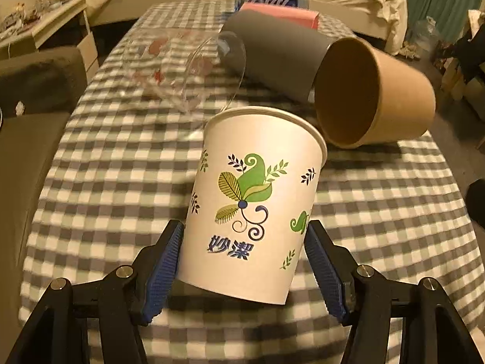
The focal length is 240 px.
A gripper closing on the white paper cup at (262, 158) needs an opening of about 5.5 cm.
